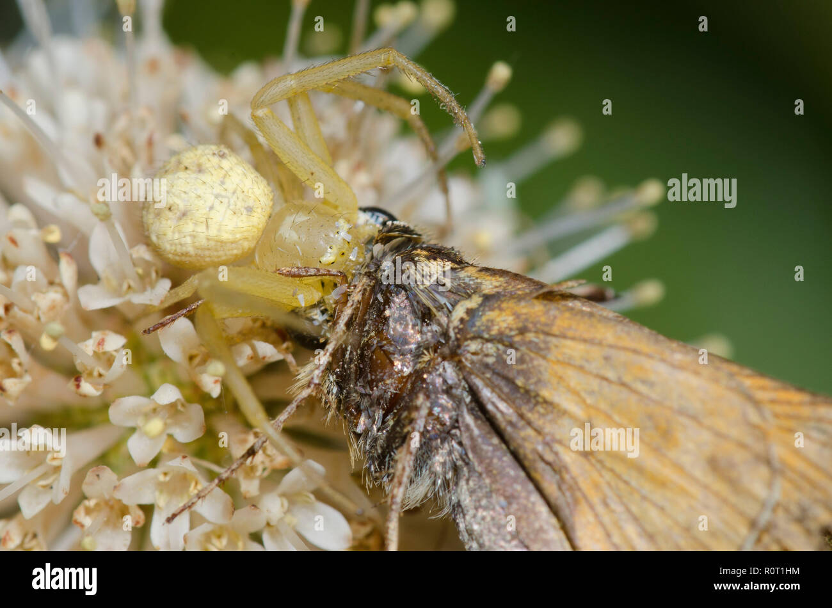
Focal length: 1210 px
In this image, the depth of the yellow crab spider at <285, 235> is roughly 1.9 inches.
